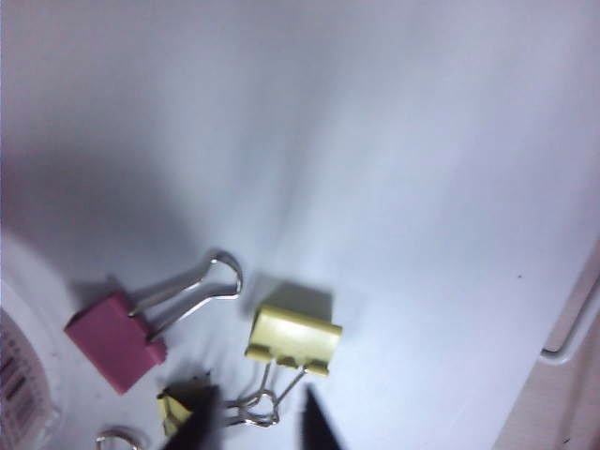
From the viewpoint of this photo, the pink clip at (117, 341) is 12.5 cm away.
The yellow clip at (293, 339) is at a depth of 12.7 cm.
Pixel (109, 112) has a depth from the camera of 11.4 cm.
